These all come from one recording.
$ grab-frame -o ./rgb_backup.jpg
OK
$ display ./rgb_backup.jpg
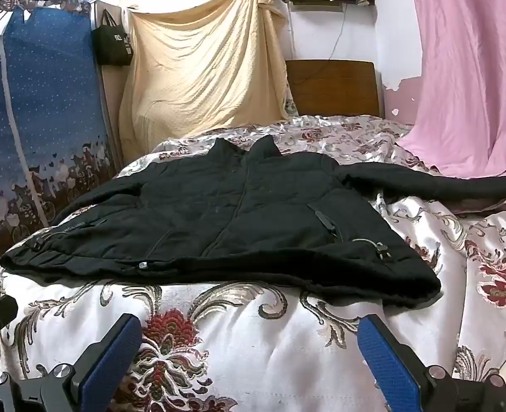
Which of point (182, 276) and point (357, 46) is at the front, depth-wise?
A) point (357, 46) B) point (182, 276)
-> B
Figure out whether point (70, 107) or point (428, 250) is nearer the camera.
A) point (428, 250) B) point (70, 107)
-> A
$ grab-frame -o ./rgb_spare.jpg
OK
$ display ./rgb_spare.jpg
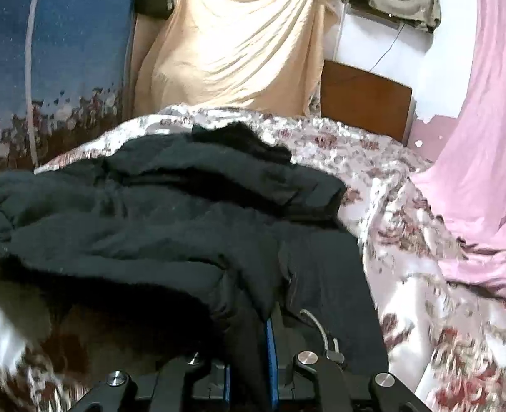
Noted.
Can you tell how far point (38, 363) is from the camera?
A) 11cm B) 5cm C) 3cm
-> A
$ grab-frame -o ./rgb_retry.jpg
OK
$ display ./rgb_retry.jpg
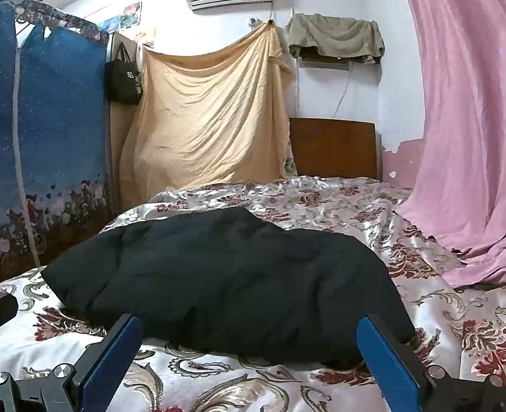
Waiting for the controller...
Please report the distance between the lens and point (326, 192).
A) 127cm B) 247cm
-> A
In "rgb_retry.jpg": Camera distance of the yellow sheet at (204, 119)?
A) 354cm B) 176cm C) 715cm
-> B
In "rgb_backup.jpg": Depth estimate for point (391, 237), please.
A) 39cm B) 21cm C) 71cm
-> B
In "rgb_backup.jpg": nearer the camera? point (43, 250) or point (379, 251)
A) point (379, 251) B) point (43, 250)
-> A
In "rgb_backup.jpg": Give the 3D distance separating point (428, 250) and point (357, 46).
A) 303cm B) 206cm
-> B
